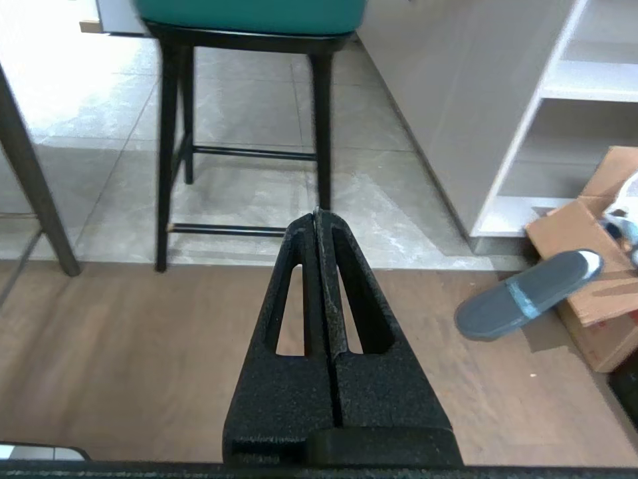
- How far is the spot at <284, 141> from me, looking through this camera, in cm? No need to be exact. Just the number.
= 153
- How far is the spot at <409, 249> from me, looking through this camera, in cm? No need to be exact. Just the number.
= 114
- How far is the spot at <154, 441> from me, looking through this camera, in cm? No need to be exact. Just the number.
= 70
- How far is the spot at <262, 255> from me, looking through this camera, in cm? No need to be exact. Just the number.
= 107
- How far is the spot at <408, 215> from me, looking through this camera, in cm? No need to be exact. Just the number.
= 126
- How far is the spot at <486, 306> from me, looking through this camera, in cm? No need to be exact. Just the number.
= 94
